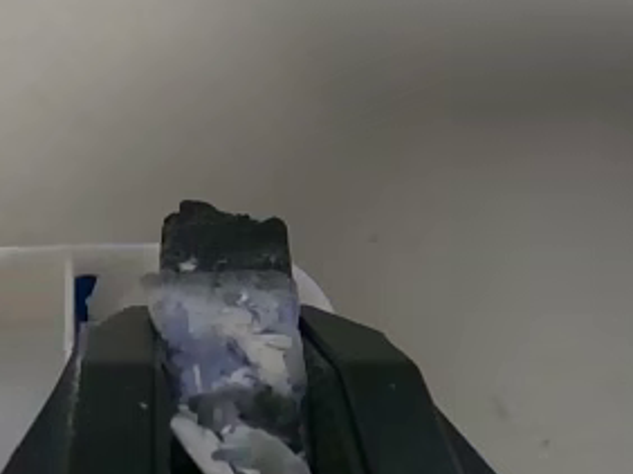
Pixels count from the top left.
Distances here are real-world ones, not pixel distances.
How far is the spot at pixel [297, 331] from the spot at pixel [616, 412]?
8.1 cm
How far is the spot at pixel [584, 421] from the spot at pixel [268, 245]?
7.2 cm
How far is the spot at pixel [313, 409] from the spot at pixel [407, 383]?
0.8 cm
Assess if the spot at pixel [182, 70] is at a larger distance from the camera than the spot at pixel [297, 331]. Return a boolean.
true
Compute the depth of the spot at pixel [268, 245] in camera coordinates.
9.8 cm
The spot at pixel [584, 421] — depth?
14.5 cm
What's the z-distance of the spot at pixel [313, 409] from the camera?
7.8 cm
